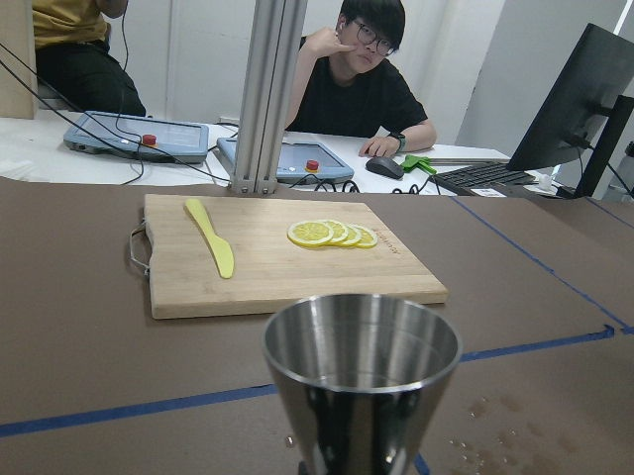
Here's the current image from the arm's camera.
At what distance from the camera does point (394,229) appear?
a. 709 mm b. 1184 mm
a

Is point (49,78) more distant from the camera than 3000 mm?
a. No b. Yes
a

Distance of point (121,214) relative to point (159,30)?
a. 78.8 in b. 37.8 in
a

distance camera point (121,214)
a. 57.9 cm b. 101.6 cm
a

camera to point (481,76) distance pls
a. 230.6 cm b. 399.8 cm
a

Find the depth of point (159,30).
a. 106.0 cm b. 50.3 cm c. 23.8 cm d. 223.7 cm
d

